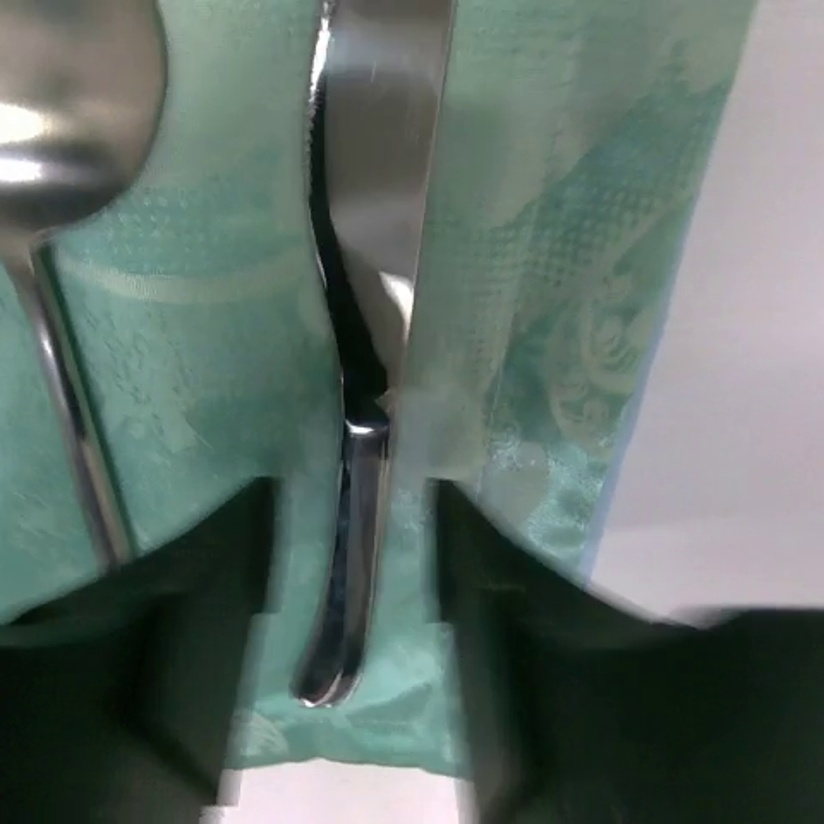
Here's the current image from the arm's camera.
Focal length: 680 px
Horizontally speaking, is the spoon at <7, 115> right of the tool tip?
no
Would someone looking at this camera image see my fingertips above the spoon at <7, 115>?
No.
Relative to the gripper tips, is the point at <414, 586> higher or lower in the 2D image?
In the 2D image, the point at <414, 586> appears lower than the gripper tips.
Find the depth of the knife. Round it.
Its depth is about 10 centimetres.
